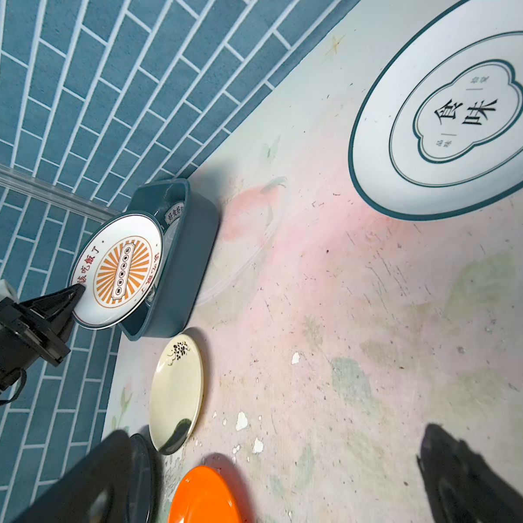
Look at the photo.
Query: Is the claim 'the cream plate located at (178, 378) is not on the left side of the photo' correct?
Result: No
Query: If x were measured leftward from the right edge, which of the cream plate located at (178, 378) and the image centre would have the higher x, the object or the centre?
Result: The object
